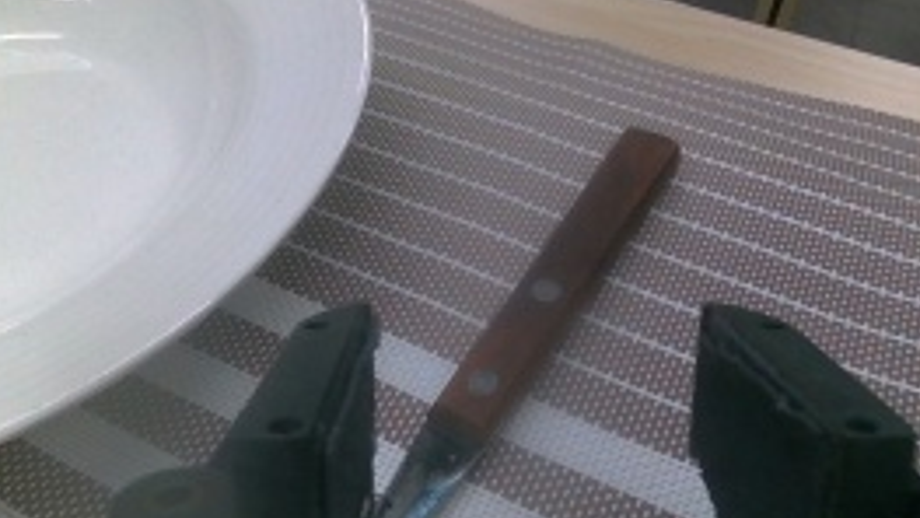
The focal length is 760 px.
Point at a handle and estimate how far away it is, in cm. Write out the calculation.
Position in the image: (515, 341)
Endpoints: (528, 266), (580, 302)
Size in pixels = sqrt((580 - 528)^2 + (302 - 266)^2) = 63 px
True size: about 1.3 cm
Depth = focal length * true size / size in pixels = 760 * 1.3 / 63 = 15.7 cm
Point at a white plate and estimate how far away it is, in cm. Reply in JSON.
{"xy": [50, 78], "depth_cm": 21.0}
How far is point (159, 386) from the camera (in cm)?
15.7
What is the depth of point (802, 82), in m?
0.243
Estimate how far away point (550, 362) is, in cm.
16.1
